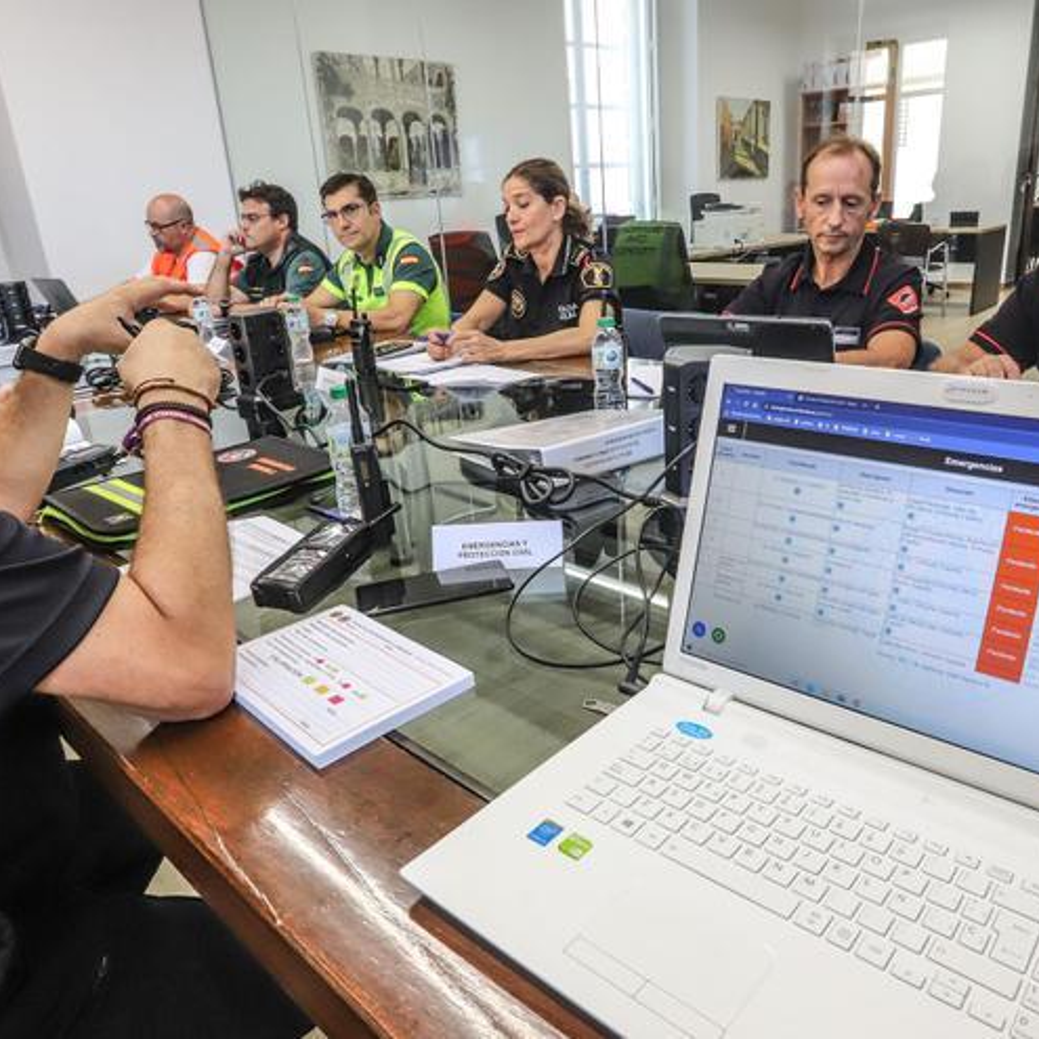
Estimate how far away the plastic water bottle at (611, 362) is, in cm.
172.4
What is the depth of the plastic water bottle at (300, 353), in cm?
212.8
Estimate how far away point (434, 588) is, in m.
0.994
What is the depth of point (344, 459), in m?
1.195
